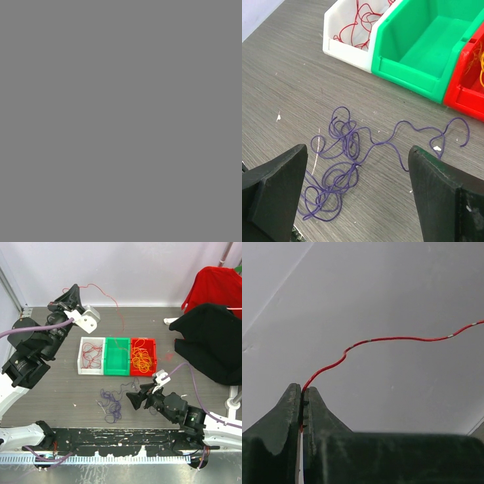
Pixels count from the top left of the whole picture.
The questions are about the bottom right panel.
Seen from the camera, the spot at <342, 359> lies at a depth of 0.651 meters.
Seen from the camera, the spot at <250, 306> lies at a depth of 0.573 meters.
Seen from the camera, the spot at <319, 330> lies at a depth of 0.627 meters.
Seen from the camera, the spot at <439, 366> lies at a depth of 0.722 meters.
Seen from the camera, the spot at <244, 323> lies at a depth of 0.578 meters.
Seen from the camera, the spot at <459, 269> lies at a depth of 0.669 meters.
